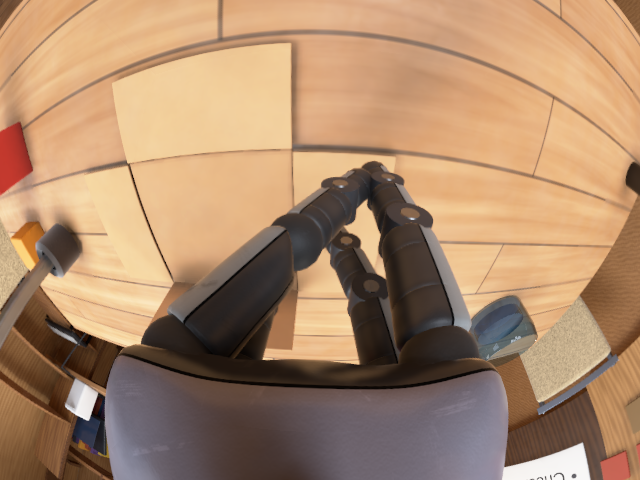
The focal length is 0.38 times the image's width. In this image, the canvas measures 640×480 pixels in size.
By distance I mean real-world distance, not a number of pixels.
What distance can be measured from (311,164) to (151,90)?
0.166m

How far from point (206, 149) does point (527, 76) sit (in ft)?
1.046

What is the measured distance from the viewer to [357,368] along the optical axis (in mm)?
38

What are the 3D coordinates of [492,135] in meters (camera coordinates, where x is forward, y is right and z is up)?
(0.182, 0.169, 0.102)

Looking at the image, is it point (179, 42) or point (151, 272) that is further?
point (151, 272)

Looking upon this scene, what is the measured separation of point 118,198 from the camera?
217 millimetres

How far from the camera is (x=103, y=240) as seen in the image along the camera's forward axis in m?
0.266

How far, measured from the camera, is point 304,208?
3.22 inches

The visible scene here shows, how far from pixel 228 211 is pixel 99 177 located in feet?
0.580

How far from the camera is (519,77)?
141 mm

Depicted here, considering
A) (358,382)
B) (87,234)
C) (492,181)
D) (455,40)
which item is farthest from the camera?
(87,234)

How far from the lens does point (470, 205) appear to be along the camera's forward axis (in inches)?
9.12

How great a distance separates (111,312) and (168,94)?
0.502 m

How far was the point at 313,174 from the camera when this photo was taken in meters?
0.208

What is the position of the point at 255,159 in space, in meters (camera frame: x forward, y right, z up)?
(0.201, -0.057, 0.071)

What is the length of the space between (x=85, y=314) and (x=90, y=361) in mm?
2024

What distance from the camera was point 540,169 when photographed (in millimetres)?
196

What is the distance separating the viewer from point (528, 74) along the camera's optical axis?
0.136 m

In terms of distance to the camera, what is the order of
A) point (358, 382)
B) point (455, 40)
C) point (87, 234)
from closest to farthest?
point (358, 382), point (455, 40), point (87, 234)

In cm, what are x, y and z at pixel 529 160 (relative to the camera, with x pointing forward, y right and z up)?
(19.2, 23.4, 8.9)

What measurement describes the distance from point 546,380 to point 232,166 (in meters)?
1.423

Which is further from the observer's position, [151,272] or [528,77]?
[151,272]

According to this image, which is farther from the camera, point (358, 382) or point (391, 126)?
point (391, 126)
